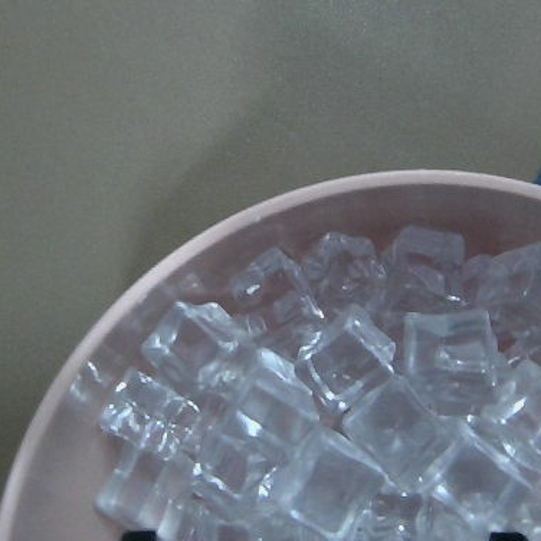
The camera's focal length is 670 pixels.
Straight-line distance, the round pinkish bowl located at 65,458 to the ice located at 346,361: 3 inches.
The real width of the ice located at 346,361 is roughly 1 inch.
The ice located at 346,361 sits 8 inches from the camera.
